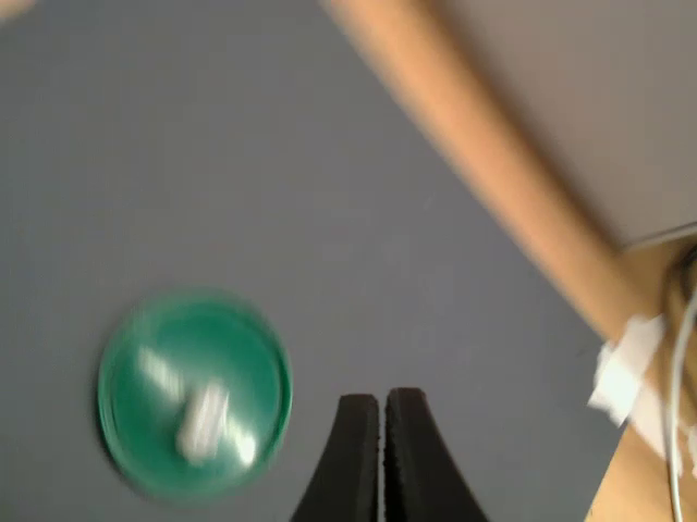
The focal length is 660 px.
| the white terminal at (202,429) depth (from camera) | 0.288 meters |
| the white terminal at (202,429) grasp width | 0.018 meters |
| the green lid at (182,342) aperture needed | 0.084 meters |
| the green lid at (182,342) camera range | 0.293 meters |
